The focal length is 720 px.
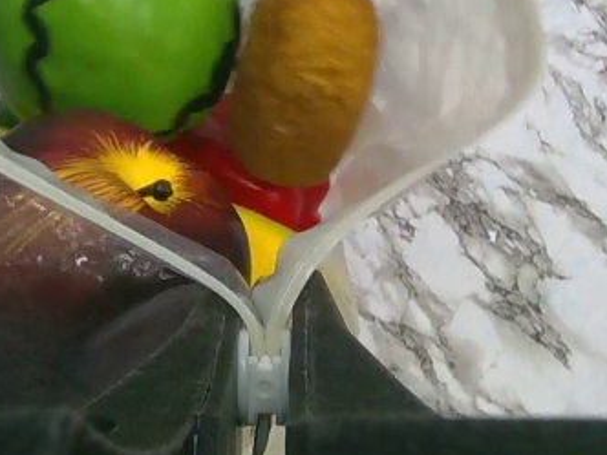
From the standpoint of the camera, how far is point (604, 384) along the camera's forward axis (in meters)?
0.44

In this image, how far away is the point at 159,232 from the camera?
15.2cm

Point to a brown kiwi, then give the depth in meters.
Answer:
(300, 74), 0.199 meters

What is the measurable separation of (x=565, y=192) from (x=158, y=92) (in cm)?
36.0

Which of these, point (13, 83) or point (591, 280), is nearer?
point (13, 83)

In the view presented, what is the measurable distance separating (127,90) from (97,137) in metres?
0.04

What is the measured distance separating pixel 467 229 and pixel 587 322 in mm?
96

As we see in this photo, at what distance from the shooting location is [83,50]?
7.52 inches

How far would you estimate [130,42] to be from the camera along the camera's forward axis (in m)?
0.19

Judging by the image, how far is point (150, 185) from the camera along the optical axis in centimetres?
16.2

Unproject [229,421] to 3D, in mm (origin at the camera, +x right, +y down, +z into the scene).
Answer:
(-8, 20, 76)

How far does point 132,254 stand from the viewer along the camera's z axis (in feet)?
0.48

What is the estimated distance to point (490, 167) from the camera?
1.567 feet

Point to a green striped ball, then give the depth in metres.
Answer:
(105, 6), 0.188 metres

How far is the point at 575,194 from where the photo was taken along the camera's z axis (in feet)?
1.60

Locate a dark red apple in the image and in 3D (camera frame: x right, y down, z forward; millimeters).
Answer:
[90,148], at (-49, -18, 163)

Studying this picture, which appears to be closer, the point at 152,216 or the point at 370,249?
the point at 152,216

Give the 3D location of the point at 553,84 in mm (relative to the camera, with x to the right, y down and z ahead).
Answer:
(182, -104, 518)

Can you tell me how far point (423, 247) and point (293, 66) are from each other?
26.3cm

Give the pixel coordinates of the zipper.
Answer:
[260,380]

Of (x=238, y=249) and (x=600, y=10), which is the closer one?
(x=238, y=249)
